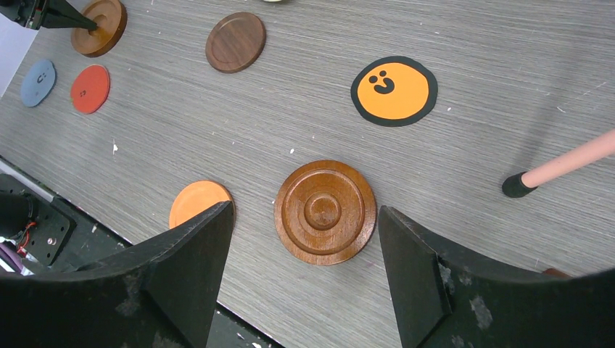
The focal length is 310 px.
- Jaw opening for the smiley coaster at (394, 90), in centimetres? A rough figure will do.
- 9cm
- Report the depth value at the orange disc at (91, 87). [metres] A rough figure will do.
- The camera is 0.49m from the orange disc at (91, 87).
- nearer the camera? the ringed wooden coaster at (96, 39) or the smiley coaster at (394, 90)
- Going with the smiley coaster.
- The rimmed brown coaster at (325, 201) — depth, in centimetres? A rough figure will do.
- About 33cm.
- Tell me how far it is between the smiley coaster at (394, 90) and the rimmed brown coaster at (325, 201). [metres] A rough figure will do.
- 0.14m or so.
